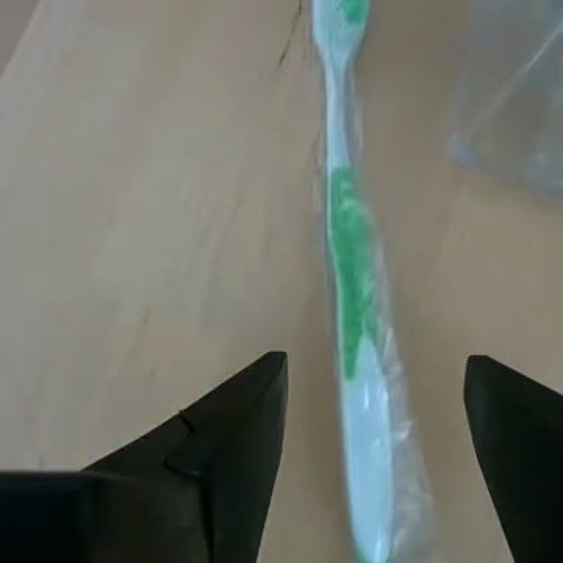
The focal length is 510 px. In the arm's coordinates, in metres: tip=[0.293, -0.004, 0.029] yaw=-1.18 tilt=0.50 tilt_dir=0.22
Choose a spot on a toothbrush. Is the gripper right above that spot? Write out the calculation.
Toothbrush: pixel (346, 233)
Going straight down, the gripper lands at: (353, 371)
Offset right in the image ≈ -0.001 m
Offset up in the image ≈ 0.040 m
Image right, in the arm's axes = (cos(yaw), sin(yaw)) = (cos(-1.18), sin(-1.18)) = (0.381, -0.925)
Image up, in the arm's axes = (-sin(yaw), cos(yaw)) = (0.925, 0.381)
Move = offset right × image right + offset up × image up = -0.001 × (0.381, -0.925) + 0.040 × (0.925, 0.381) = (0.037, 0.016) m
Goal = tip + move = (0.293, -0.004) + (0.037, 0.016) = (0.330, 0.012) m
Distance to move = √(0.037² + 0.016²) = 0.040 m
Lined up (within 0.02 m)? 0.040 ≥ 0.02, so no
